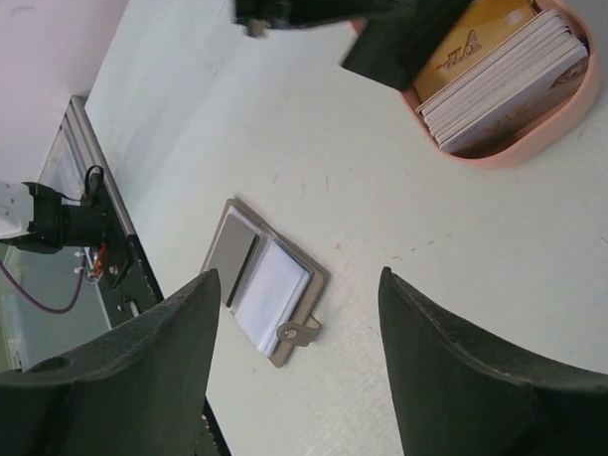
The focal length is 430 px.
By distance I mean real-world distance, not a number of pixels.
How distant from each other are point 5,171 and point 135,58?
416 mm

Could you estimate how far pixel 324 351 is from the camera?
1.235 ft

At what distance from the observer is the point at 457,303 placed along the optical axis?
0.303m

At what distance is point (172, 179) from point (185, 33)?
195 mm

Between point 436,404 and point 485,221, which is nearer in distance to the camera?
point 436,404

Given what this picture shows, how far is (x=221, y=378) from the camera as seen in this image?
46.7 centimetres

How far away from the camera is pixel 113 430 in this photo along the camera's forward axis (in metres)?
0.065

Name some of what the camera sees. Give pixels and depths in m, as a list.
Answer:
- tray (524, 146): 0.248 m

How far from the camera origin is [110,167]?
0.679m

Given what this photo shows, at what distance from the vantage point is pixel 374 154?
1.177 feet

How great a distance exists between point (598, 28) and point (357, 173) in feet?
0.617

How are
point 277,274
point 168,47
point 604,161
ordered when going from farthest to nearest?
point 168,47, point 277,274, point 604,161

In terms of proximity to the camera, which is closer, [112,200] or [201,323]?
[201,323]

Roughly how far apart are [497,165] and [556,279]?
80 mm

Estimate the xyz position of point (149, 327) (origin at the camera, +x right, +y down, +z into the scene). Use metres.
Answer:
(-0.034, 0.022, 0.094)

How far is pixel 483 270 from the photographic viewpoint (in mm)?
293

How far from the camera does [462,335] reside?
0.090 meters

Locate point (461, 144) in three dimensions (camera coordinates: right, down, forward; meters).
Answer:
(0.095, -0.051, 0.260)
